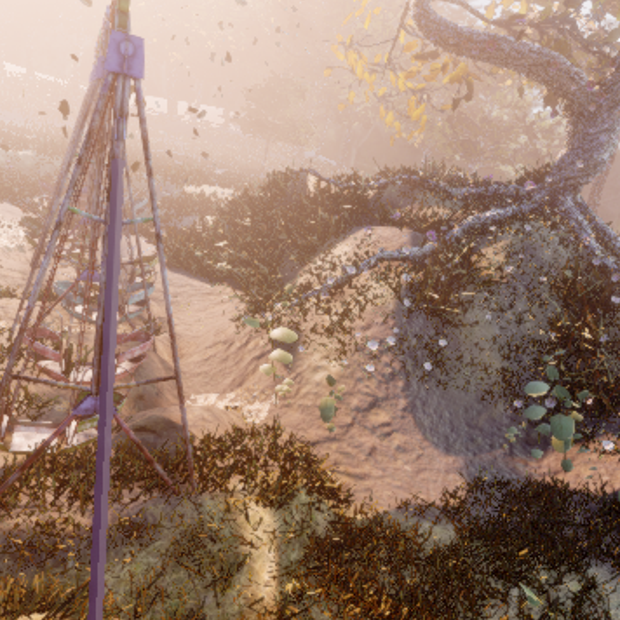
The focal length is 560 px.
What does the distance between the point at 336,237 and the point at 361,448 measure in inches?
350

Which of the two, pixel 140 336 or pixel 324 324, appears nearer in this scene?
pixel 140 336

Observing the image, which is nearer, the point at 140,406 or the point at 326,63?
the point at 140,406

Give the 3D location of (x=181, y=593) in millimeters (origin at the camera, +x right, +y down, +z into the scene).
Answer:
(-1668, 3770, 7554)

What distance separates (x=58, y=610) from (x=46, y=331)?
6888mm

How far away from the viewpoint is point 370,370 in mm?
13033

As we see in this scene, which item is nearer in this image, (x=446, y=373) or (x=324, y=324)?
(x=446, y=373)

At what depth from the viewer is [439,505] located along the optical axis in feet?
34.3

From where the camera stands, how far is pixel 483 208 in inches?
777

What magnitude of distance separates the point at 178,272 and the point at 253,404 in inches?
356

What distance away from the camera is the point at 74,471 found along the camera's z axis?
9052 millimetres

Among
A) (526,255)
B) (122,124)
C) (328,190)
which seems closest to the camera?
(122,124)

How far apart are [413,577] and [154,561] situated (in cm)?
372

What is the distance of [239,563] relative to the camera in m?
7.48

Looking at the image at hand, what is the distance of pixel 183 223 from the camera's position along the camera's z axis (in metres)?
28.9

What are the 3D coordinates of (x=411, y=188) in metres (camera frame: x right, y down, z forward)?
(3.95, -4.59, 20.92)

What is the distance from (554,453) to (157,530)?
8.78 meters

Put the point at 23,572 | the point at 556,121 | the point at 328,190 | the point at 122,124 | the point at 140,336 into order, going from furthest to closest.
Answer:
the point at 556,121 → the point at 328,190 → the point at 140,336 → the point at 23,572 → the point at 122,124

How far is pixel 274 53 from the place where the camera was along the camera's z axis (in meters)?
64.4

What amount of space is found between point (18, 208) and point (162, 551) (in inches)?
887

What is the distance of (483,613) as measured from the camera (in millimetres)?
7798

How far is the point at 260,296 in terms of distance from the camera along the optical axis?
57.3 feet

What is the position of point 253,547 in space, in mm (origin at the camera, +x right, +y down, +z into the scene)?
(-756, 3329, 7864)
